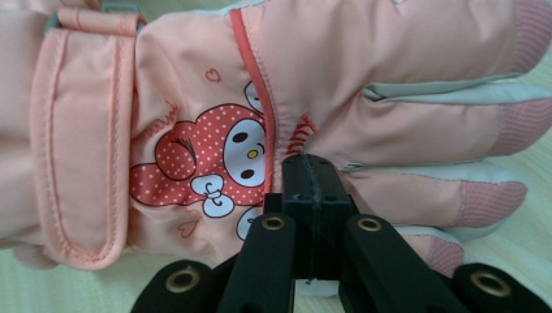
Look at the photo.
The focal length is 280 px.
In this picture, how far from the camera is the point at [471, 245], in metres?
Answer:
Looks like 0.127 metres.
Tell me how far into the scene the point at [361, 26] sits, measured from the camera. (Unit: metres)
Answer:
0.075 metres, roughly.
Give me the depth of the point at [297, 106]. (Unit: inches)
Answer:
It's 3.3 inches away.
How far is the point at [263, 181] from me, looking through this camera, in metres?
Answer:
The camera is 0.097 metres from the point at [263, 181].
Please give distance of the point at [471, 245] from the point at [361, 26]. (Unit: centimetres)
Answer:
Somewhere around 11.2 centimetres.
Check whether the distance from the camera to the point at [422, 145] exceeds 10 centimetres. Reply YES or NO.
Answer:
NO
